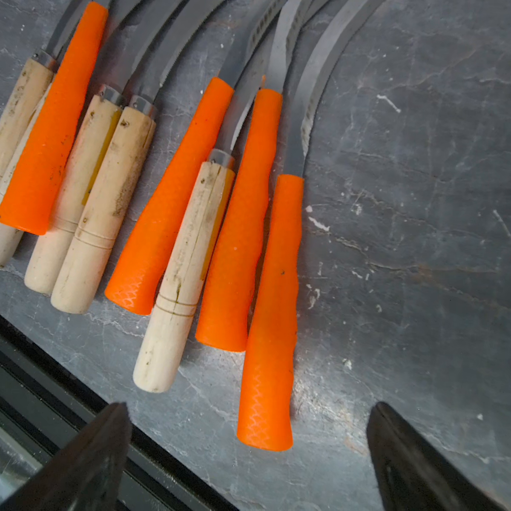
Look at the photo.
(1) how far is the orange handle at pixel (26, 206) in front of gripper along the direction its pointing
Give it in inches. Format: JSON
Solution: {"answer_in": 3.9}
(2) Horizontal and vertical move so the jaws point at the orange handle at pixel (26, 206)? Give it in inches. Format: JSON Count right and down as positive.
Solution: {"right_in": -5.3, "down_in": -1.4}
